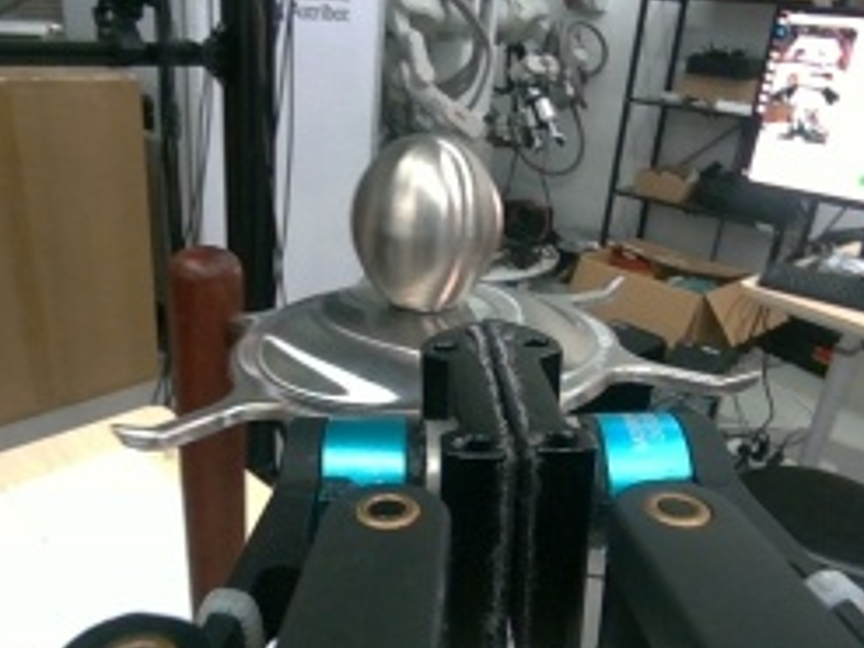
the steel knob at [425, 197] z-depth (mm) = 144
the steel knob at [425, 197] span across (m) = 0.030
